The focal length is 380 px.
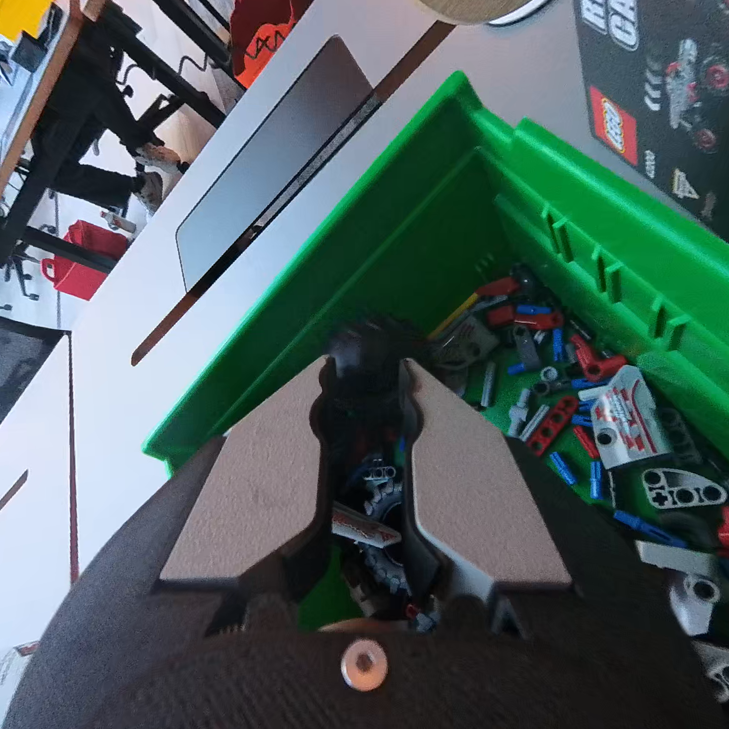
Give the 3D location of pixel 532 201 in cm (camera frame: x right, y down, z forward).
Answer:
(5.9, -5.5, 13.7)

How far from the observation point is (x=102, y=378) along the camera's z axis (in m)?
0.49

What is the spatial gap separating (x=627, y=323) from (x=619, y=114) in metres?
0.10

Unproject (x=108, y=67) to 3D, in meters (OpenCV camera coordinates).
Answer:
(-0.884, -1.019, 1.454)

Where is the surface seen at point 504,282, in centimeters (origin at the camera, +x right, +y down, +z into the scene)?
(7.3, -4.0, 19.9)

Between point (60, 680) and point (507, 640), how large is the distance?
6.1 centimetres

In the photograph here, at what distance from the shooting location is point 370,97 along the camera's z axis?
315 mm

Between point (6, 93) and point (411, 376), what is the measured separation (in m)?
2.16

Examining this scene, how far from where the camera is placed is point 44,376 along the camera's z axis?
62.3 cm

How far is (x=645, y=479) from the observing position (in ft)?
0.49

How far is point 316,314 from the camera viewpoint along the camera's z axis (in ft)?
0.58

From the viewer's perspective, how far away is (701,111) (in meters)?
0.13

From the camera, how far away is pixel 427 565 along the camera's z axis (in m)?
0.07

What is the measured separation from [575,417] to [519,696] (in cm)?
14.7

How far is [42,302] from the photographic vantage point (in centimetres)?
339.1

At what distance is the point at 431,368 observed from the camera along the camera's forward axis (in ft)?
0.70

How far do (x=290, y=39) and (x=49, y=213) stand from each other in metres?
4.42

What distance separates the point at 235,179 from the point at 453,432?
0.40 meters
